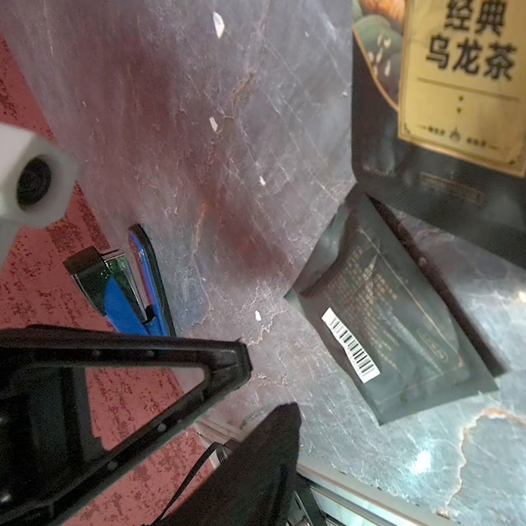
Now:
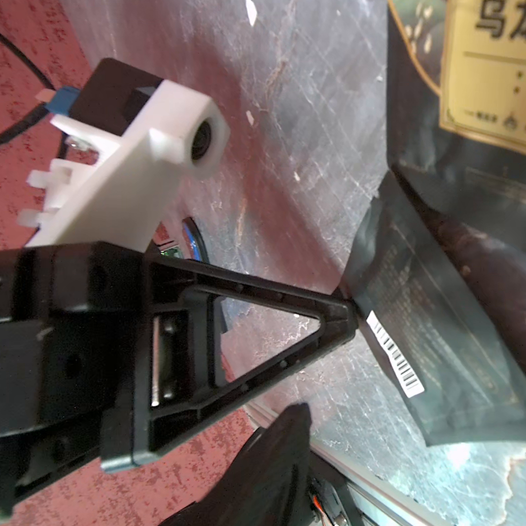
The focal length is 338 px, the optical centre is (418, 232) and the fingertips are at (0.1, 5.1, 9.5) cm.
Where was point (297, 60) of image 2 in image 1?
[265, 72]
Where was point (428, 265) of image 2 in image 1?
[392, 261]
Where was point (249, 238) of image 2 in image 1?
[208, 243]
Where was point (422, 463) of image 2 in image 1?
[385, 449]
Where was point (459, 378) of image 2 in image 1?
[414, 356]
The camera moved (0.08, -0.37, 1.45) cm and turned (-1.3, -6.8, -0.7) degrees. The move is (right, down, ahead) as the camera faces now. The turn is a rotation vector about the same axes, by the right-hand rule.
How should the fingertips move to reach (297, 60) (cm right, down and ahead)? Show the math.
Match in image 1: (265, 72)
Lens distortion: small
Without the rotation = (265, 72) rotated by (1.3, 6.8, 0.7) degrees = (312, 68)
Shift in x = 312 − 297 = 15 px
Pixels from centre = 312 − 418 = -106 px
Depth = (focal length × move right − pixels from centre × move ahead) / shift = (338 × 0.08 − (-106) × 1.45) / 15 = (27.04 − (-153.7)) / 15 = 180.74 / 15 = 12.0 cm
Right of the camera ≈ -4.3 cm
Down from the camera ≈ -5.7 cm
Offset = (right, down, depth) − fingertips = (-4.3, -5.7, 12.0) − (0.1, 5.1, 9.5) = (-4.4, -10.8, 2.5) cm
If I closed now, would that point be between the fingertips? no
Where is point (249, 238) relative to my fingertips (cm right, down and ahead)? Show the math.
Match in image 1: (208, 243)
Lens distortion: small
Without the rotation = (208, 243) rotated by (1.3, 6.8, 0.7) degrees = (260, 233)
Shift in x = 260 − 249 = 11 px
Pixels from centre = 260 − 418 = -158 px
Depth = (focal length × move right − pixels from centre × move ahead) / shift = (338 × 0.08 − (-158) × 1.45) / 11 = (27.04 − (-229.1)) / 11 = 256.14 / 11 = 23.3 cm
Right of the camera = (x − centre x) × depth / focal length = (249 − 418) × 23.3 / 338 = -11.7 cm
Down from the camera = (y − centre y) × depth / focal length = (238 − 232) × 23.3 / 338 = 0.4 cm
Offset = (right, down, depth) − fingertips = (-11.7, 0.4, 23.3) − (0.1, 5.1, 9.5) = (-11.8, -4.7, 13.8) cm
If I closed now, would that point be between the fingertips? no
